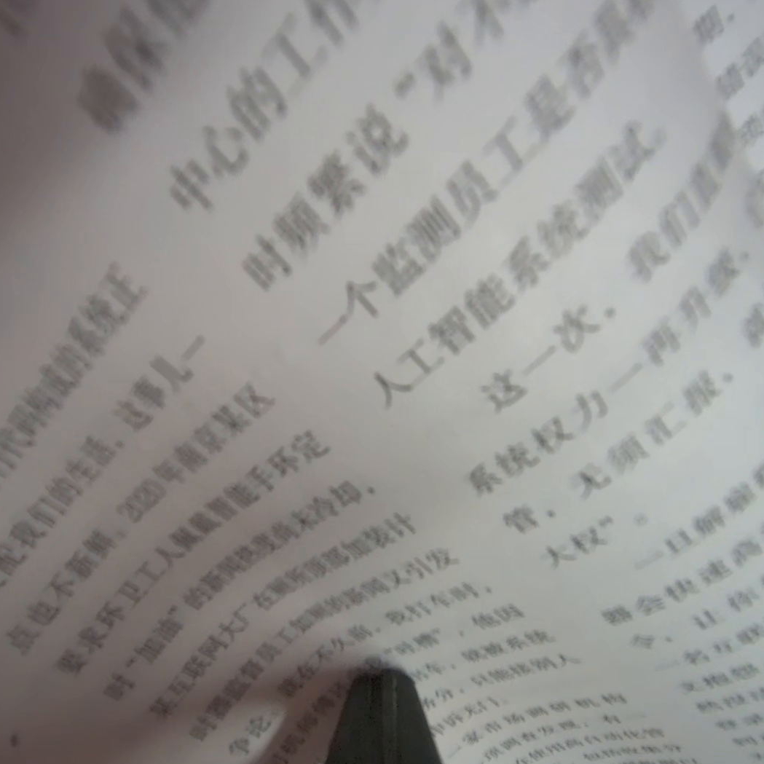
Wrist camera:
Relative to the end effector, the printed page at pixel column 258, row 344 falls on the left.
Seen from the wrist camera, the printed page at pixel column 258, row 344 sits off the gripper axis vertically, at 6.9 cm up.
